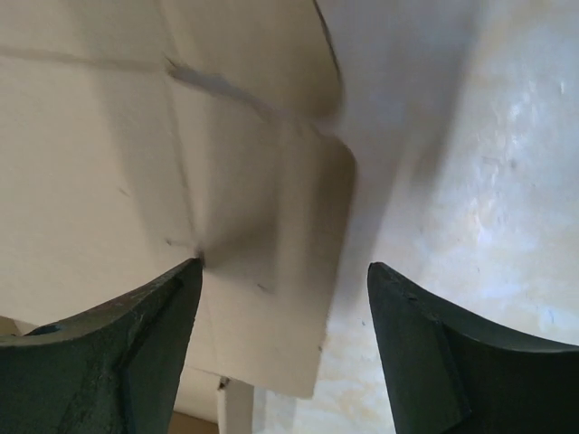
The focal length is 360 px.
In this picture, how far from the camera is the point at <427, 128>? Roughly is fine. Tell me briefly.
=> 0.16 metres or so.
Checking: how far is the point at <400, 262> from my camera right now? Roughly is fine. Tell me briefly.
=> Estimated at 0.20 metres.
Tell me how far into the scene the point at <479, 274> sits, measured from the camera. Roughly is fine. Tell me briefly.
=> 0.19 metres from the camera.
How far away does the point at <351, 178> sit from the point where this was shot? Roughly is fine. Tell me briefly.
=> 0.19 metres, roughly.
What's the 3D distance the point at <272, 413> to the point at <400, 262>? Roughly is fine. Tell me briefly.
=> Approximately 0.22 metres.
How far into the scene is the point at <166, 332>, counting from the camera? Roughly is fine. Answer in a sentence.
=> It's 0.10 metres away.
